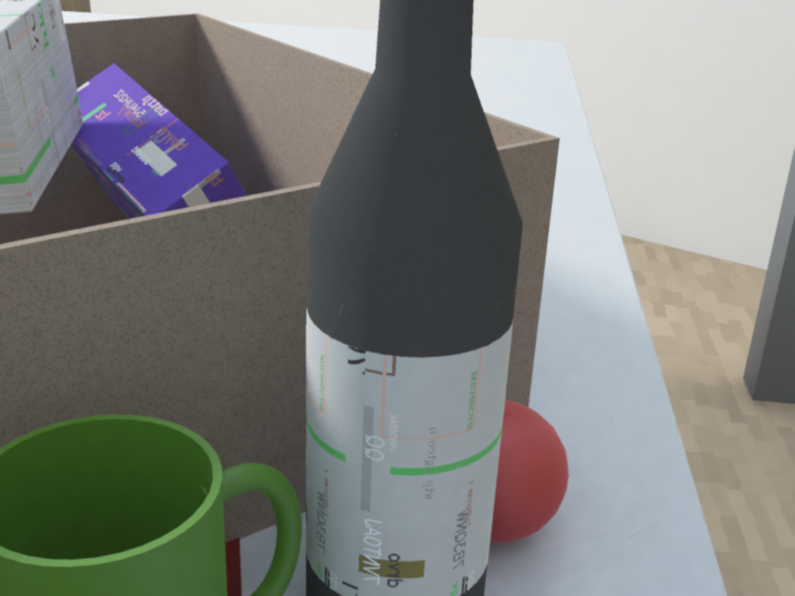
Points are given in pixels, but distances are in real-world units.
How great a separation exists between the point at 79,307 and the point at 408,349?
0.133 m

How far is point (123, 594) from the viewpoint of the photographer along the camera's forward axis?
29.4cm

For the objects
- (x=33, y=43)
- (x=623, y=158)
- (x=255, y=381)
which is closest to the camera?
(x=255, y=381)

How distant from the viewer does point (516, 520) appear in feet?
1.461

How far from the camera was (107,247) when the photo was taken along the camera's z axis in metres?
0.370

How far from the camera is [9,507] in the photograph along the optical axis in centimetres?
34.3

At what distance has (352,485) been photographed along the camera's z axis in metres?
0.356

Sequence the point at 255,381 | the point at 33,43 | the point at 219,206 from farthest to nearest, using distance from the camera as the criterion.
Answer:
the point at 33,43, the point at 255,381, the point at 219,206

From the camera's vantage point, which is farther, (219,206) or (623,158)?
(623,158)

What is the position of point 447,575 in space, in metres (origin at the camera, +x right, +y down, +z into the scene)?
(0.019, 0.106, 0.374)

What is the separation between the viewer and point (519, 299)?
0.531 meters

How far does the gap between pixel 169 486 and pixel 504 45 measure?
134.9 centimetres

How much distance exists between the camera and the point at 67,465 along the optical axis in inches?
14.07

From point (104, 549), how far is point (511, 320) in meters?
0.180

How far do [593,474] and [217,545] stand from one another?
263 millimetres

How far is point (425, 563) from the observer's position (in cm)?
36.7

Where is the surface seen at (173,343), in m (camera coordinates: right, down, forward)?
(-0.092, 0.019, 0.404)

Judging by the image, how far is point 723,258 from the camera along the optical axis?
9.734 feet

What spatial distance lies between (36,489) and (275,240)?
0.137 m

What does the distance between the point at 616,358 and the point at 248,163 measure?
0.321 m

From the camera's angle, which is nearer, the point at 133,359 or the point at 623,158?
the point at 133,359

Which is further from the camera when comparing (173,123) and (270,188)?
(270,188)

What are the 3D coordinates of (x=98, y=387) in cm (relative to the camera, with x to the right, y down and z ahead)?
(-11.9, 3.6, 39.0)
